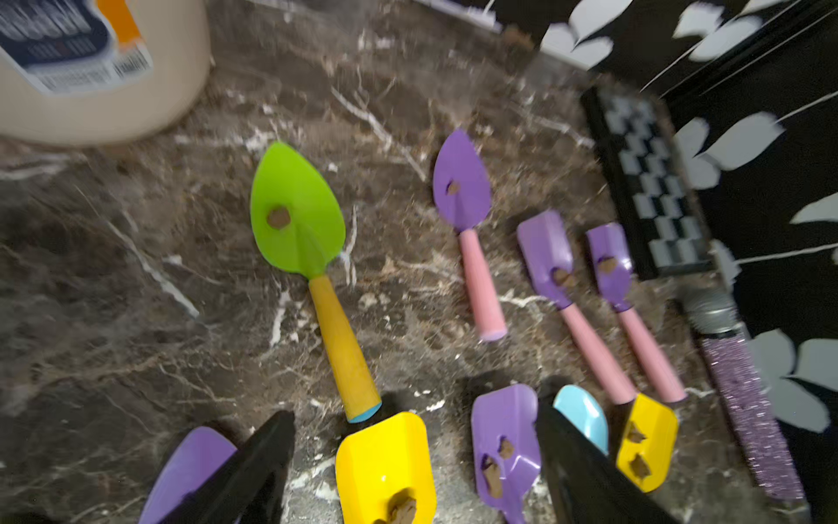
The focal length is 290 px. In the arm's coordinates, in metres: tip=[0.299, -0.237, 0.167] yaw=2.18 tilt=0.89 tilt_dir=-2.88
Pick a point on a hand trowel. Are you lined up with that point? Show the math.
Hand trowel: at (297, 217)
Where the gripper would land if lowered vertically: (341, 394)
Gap right in the image ≈ -0.043 m
Gap up in the image ≈ 0.129 m
Image right, in the arm's axes = (cos(yaw), sin(yaw)) = (cos(2.18), sin(2.18)) = (-0.572, 0.820)
Image up, in the arm's axes = (-sin(yaw), cos(yaw)) = (-0.820, -0.572)
Move = gap right × image right + gap up × image up = -0.043 × (-0.572, 0.820) + 0.129 × (-0.820, -0.572) = (-0.081, -0.109) m
Goal = tip + move = (0.299, -0.237) + (-0.081, -0.109) = (0.218, -0.346) m
Length of the move = √((-0.081)² + (-0.109)²) = 0.136 m
Lined up (within 0.02 m)? 0.136 ≥ 0.02, so no
